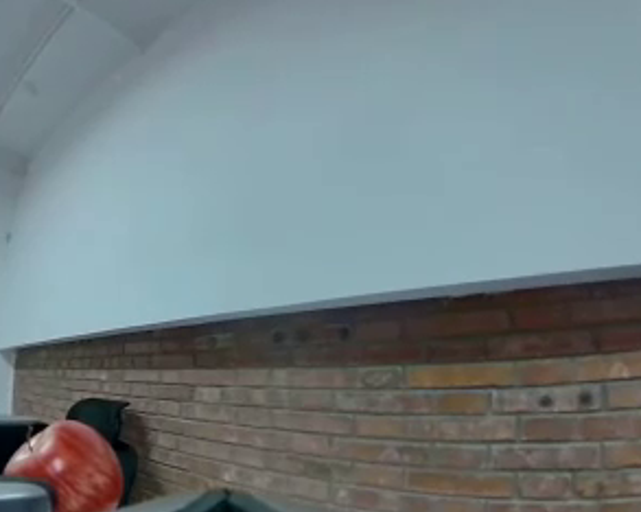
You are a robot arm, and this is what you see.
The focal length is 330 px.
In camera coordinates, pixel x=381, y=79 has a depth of 34.3 in.
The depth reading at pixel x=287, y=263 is 31.1 in.
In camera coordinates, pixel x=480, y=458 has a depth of 23.7 in.
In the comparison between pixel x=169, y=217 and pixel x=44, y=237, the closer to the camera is pixel x=169, y=217.
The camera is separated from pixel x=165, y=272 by 37.8 in.
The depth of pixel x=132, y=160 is 49.9 in.
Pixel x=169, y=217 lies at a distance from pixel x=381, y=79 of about 29.5 in.
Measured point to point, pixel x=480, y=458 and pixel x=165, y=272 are 38.6 in apart.
